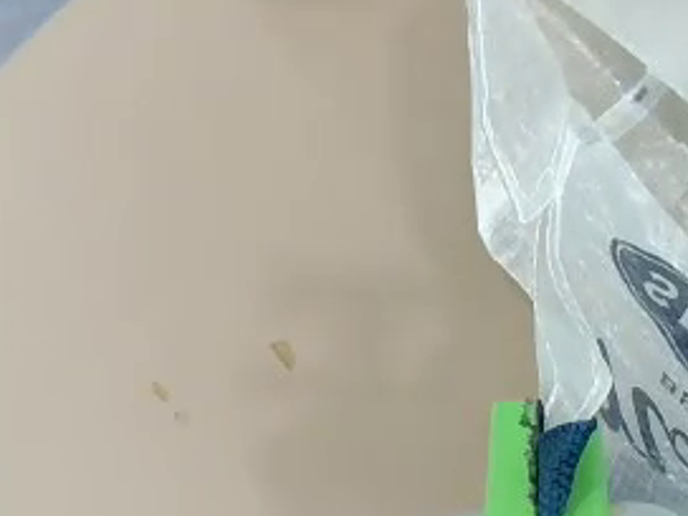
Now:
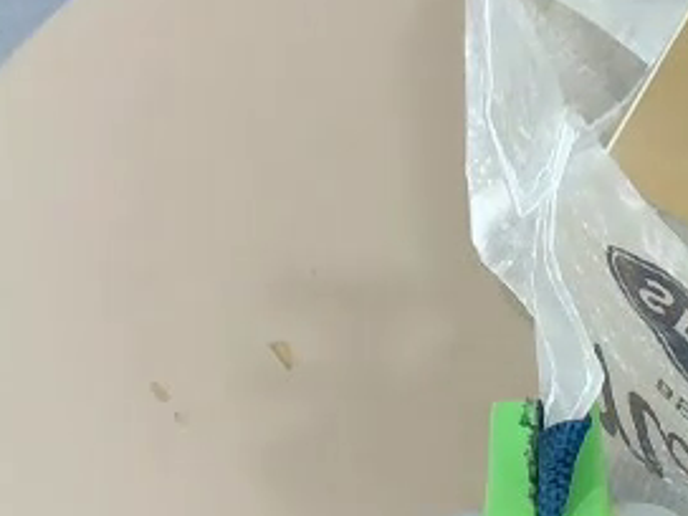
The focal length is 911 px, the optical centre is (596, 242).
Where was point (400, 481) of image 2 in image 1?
[399, 482]
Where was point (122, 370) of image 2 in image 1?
[121, 370]
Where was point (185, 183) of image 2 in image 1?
[184, 183]
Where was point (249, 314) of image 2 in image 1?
[247, 315]
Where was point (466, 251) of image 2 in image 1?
[469, 244]
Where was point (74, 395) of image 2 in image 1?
[73, 396]
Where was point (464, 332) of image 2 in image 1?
[462, 332]
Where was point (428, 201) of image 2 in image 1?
[427, 201]
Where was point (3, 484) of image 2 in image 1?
[3, 484]
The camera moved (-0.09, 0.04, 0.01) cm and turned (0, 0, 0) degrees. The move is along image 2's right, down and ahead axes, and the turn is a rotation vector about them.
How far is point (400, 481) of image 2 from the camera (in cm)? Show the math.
Same point in image 1: (399, 482)
Lens distortion: too large to triangulate
Estimated depth ~ 36.0 cm
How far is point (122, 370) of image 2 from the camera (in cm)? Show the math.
Same point in image 1: (121, 370)
Lens distortion: too large to triangulate
Estimated depth ~ 35.8 cm
